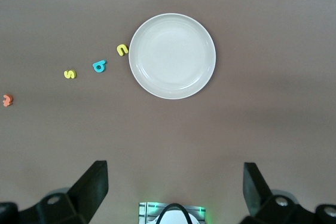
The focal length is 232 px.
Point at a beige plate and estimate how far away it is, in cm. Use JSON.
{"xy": [172, 55], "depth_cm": 54.8}
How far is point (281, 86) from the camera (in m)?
0.57
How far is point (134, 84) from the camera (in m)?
0.57
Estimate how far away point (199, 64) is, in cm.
55.3
